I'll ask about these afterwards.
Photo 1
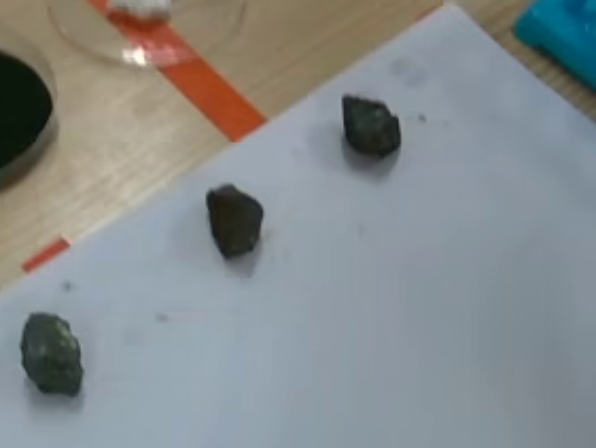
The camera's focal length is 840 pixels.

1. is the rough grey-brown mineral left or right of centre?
left
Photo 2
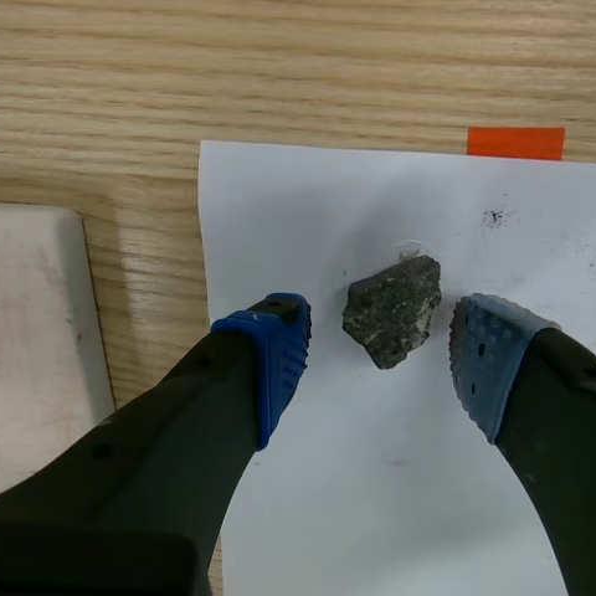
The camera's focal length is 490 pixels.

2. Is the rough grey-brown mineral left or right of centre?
right
